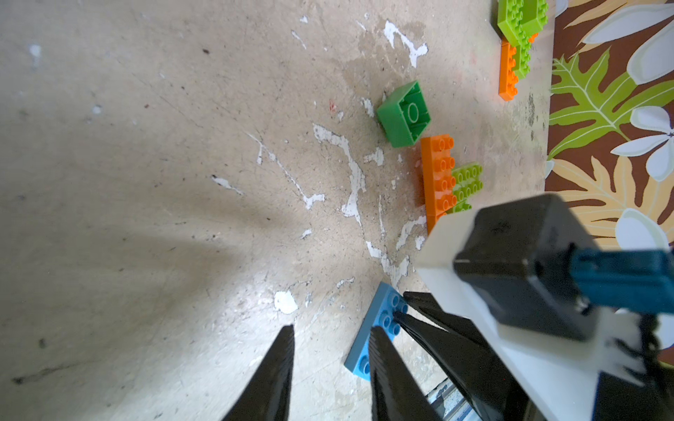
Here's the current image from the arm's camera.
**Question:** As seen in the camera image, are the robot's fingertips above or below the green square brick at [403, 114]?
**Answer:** below

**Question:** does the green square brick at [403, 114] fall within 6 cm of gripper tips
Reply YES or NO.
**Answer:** NO

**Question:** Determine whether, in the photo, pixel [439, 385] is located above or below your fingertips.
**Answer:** below

